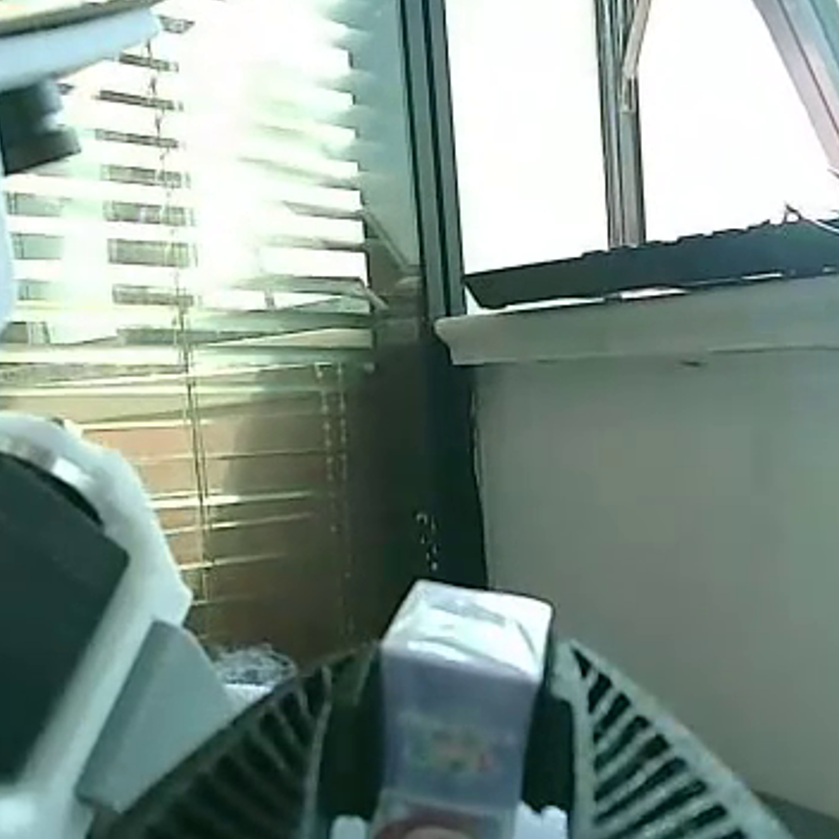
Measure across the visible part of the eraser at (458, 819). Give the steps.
Physical size ≈ 1.6 cm
Edge pixels: (376, 807), (512, 827)
Size in pixels = sqrt((512 - 376)^2 + (827 - 807)^2) = 137 px
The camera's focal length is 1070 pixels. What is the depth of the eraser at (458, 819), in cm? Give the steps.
Depth = focal length * physical size / size in pixels = 1070 * 1.6 / 137 = 12.5 cm
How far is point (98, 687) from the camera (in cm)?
14.3
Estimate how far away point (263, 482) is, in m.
0.706
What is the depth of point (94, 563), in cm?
14.4
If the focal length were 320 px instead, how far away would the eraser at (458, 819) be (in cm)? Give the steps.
Depth = focal length * physical size / size in pixels = 320 * 1.6 / 137 = 3.7 cm
